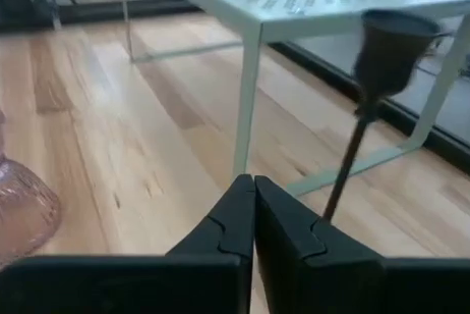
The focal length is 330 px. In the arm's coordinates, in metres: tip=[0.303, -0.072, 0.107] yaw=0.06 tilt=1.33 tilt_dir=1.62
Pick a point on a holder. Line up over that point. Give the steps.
Holder: at (374, 80)
Spot straight below the gripper: below the image
Gap right in the image ~ 0.054 m
Gap up in the image ~ 0.050 m
Image right, in the arm's axes = (cos(yaw), sin(yaw)) = (cos(0.06), sin(0.06)) = (0.998, 0.060)
Image up, in the arm's axes = (-sin(yaw), cos(yaw)) = (-0.060, 0.998)
Move = gap right * image right + gap up * image up = 0.054 * (0.998, 0.060) + 0.050 * (-0.060, 0.998) = (0.051, 0.053) m
Target = tip + move = (0.303, -0.072) + (0.051, 0.053) = (0.354, -0.019) m
Distance to move = sqrt(0.051**2 + 0.053**2) = 0.074 m
Lined up to begin with (within 0.02 m)? 0.074 >= 0.02, so no
